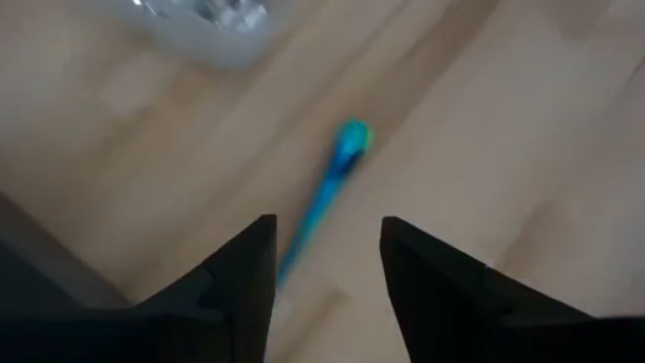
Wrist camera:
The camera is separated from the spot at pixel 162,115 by 0.209 meters.
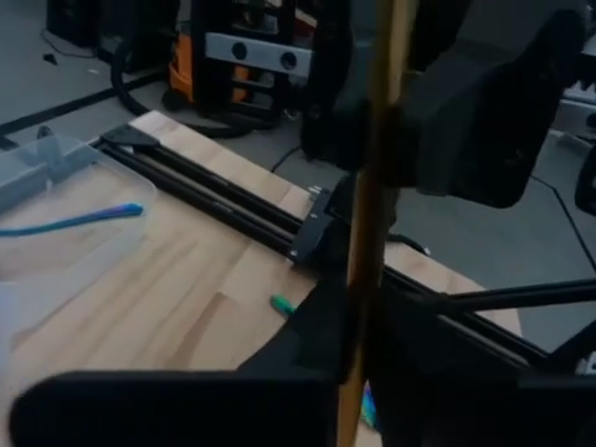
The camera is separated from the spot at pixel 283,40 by 0.156 meters.
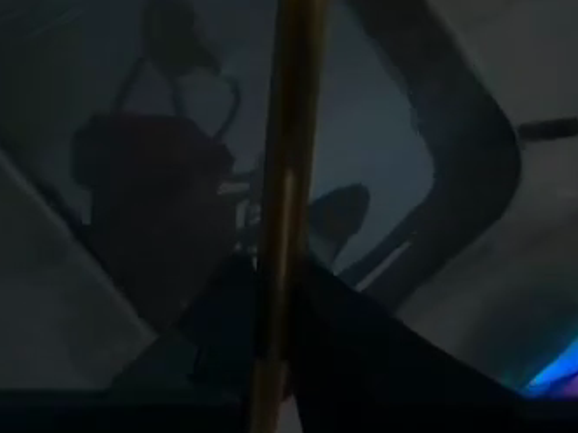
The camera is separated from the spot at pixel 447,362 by 0.069 meters.
